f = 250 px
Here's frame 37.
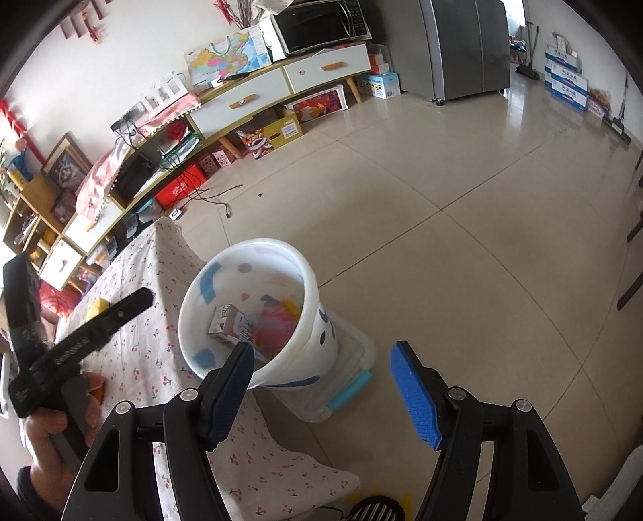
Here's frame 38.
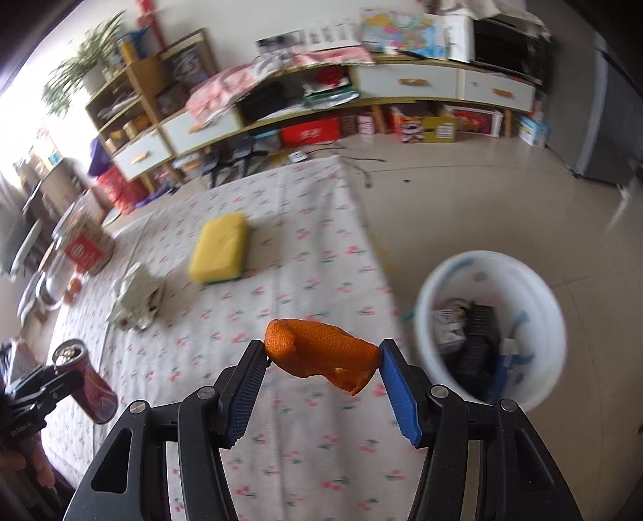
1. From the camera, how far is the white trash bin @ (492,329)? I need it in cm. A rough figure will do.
25
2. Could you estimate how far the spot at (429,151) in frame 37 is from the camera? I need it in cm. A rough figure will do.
78
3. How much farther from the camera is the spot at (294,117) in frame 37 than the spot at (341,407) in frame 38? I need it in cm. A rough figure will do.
79
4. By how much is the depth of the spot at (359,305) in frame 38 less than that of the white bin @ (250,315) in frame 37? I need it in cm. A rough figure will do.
16
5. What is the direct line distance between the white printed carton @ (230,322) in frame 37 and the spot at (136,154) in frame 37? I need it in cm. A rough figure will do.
122
